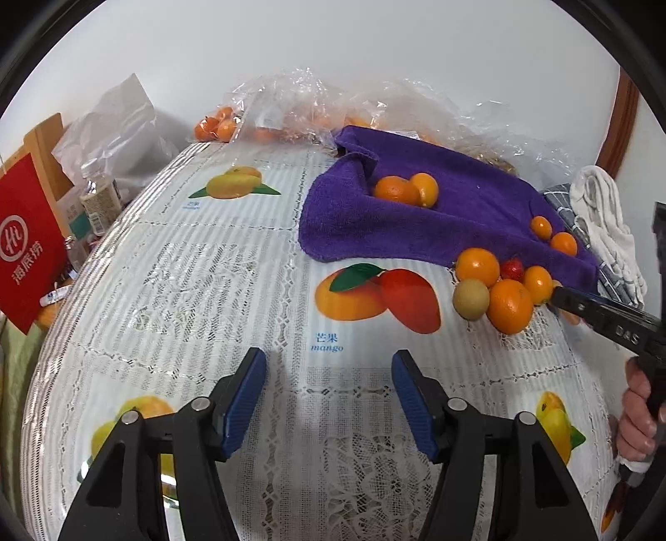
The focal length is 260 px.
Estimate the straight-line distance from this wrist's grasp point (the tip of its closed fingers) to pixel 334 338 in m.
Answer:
0.010

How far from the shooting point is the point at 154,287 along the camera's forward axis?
0.139m

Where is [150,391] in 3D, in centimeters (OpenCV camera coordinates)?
(-9.1, 5.2, 9.9)

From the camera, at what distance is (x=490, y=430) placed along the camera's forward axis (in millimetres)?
62

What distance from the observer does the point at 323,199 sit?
16.4 cm

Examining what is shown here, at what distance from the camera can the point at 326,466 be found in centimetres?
9.3

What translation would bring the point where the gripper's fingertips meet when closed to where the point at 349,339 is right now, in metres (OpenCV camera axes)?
(0.011, -0.007, 0.006)

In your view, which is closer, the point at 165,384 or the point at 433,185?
the point at 165,384

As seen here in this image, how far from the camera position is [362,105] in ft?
1.027

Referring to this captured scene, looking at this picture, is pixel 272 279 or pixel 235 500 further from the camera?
pixel 272 279

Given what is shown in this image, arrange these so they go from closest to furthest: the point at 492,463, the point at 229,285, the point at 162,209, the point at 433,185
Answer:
the point at 492,463 < the point at 229,285 < the point at 162,209 < the point at 433,185

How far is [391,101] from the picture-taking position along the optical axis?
0.310 m

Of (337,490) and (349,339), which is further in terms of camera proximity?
(349,339)

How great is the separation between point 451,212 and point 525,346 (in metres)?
0.152

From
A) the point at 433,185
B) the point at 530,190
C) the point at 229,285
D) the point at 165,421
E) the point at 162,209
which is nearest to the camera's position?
the point at 165,421

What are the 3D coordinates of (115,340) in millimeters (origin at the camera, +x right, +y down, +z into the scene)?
(-127, 31, 111)

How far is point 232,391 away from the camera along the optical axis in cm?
8.1

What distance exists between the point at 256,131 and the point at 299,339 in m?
0.291

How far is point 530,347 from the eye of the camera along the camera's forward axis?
14.7cm

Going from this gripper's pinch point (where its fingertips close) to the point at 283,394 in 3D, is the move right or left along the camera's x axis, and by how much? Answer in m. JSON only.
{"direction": "left", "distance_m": 0.022}

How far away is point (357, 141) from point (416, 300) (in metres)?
0.223

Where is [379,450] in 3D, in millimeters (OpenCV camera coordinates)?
(23, 75, 100)

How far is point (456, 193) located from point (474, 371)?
22.8cm

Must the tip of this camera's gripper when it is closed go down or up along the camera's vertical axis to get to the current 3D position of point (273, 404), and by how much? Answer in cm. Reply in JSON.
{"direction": "down", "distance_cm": 1.9}

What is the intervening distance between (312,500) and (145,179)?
48.7cm

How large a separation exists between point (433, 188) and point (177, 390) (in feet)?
0.829

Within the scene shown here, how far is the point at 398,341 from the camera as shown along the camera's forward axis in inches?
5.50
